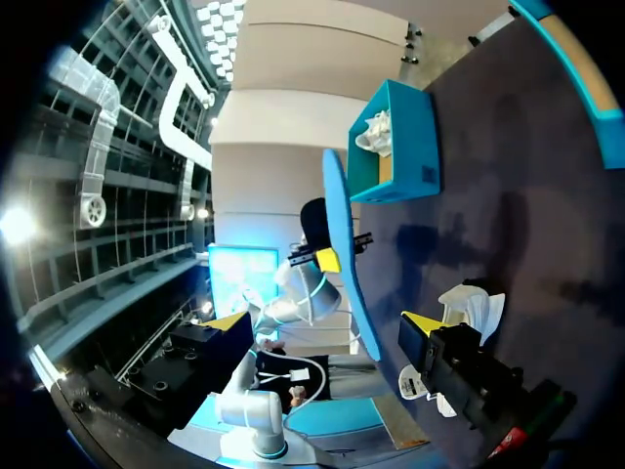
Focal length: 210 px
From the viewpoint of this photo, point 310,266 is 0.471 m away.
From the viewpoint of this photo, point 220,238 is 1.922 m away.
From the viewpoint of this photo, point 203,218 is 5.885 m away.
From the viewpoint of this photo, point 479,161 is 0.305 m away.
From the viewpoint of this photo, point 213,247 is 1.595 m away.
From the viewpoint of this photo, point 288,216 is 2.007 m away.
